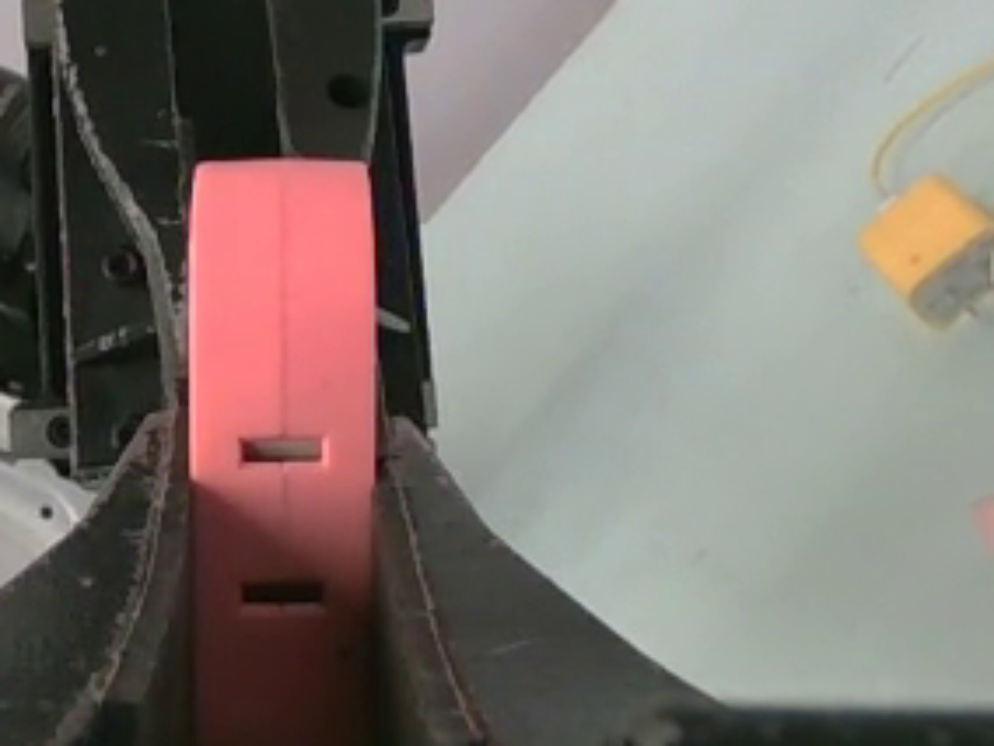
Question: If the image were flipped top to bottom before planning, on which side, right or left, would the plug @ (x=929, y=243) appear?
Answer: right

Question: If the two vertical halves of the frame changed places, would the plug be found to the left of the centre line?
Answer: yes

